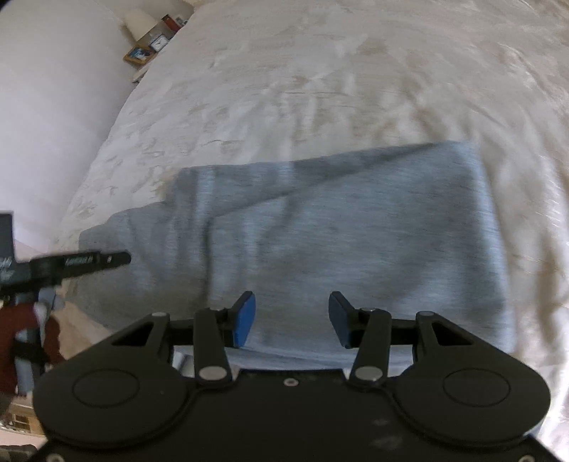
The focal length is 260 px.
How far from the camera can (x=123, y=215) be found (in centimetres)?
42.2

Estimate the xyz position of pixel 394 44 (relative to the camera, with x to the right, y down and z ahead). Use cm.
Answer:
(15.2, -28.5, 28.6)

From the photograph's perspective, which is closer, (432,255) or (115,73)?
(432,255)

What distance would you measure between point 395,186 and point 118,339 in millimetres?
221

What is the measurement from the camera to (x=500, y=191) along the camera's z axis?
174mm

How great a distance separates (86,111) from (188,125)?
1450mm

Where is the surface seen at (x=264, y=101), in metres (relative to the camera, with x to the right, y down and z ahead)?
(-0.039, -0.210, 0.361)

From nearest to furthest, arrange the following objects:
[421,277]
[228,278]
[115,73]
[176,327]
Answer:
[176,327], [421,277], [228,278], [115,73]

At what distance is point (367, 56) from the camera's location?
0.986ft

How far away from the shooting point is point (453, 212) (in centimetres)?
18.2

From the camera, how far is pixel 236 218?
282 mm

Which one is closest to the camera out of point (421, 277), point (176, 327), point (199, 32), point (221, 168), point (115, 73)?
point (176, 327)

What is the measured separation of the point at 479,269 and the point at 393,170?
11.4 centimetres

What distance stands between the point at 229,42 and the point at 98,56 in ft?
5.12

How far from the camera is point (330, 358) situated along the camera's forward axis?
7.23 inches

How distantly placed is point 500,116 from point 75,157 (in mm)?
1803

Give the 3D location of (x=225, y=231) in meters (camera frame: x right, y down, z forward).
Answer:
(-0.070, -0.009, 0.282)

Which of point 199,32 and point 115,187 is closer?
point 115,187

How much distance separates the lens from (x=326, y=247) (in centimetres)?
22.3

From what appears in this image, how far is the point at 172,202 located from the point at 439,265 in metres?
0.35

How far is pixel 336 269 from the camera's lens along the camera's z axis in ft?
0.70

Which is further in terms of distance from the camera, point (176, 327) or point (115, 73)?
point (115, 73)

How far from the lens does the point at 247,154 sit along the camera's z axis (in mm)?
333
